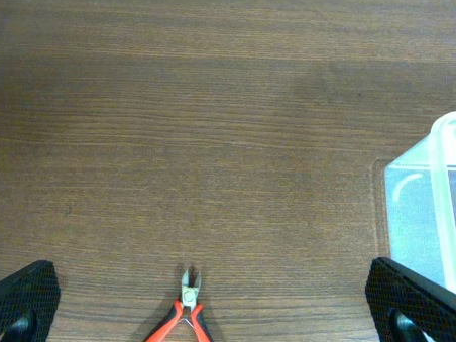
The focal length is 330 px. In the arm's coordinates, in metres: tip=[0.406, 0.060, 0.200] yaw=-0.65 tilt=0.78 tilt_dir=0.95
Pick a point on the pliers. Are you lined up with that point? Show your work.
Pliers: pixel (186, 301)
Going straight down, the gripper lands at: (219, 273)
Error right in the image ≈ -0.028 m
Error up in the image ≈ -0.023 m
Image right, in the arm's axes = (cos(yaw), sin(yaw)) = (cos(-0.65), sin(-0.65)) = (0.796, -0.605)
Image up, in the arm's axes = (-sin(yaw), cos(yaw)) = (0.605, 0.796)
Move = error right × image right + error up × image up = -0.028 × (0.796, -0.605) + (-0.023) × (0.605, 0.796) = (-0.036, -0.001) m
New position = tip + move = (0.406, 0.060) + (-0.036, -0.001) = (0.370, 0.059) m
Length of the move = √((-0.036)² + (-0.001)²) = 0.036 m
Lined up (within 0.02 m)? 0.036 ≥ 0.02, so no
